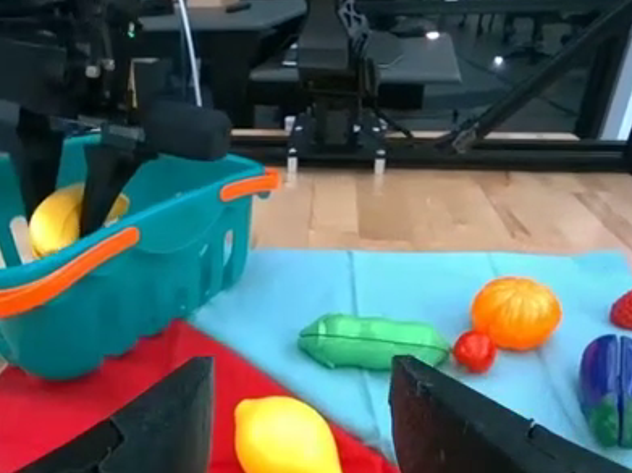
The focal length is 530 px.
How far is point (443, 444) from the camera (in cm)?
8.1
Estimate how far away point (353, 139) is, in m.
0.649
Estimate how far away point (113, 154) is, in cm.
31.8
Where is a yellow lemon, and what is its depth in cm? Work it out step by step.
Pixel: (290, 451)
Endpoints: (235, 450), (338, 450)
Span in pixels = 338 - 235 = 103 px
Physical span ≈ 4.7 cm
Depth = focal length * physical span / span in pixels = 530 * 4.7 / 103 = 24.2 cm
